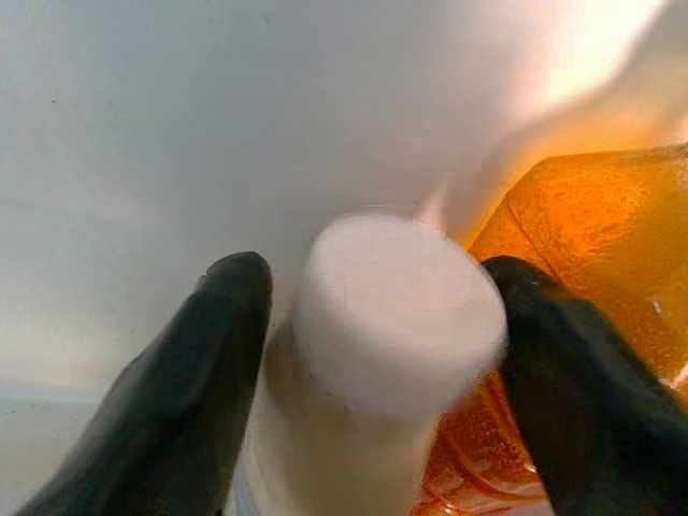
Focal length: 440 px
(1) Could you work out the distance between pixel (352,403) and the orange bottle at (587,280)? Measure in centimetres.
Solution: Looks like 5.5 centimetres.
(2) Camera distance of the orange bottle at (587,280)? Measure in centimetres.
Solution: Its depth is about 8.8 centimetres.
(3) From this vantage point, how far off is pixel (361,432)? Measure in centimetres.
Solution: It's about 7.3 centimetres away.
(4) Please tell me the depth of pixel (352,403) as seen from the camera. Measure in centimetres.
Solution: About 7.0 centimetres.
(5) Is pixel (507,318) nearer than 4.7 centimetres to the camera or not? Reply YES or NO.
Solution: NO.
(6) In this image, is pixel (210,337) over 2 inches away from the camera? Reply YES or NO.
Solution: YES.
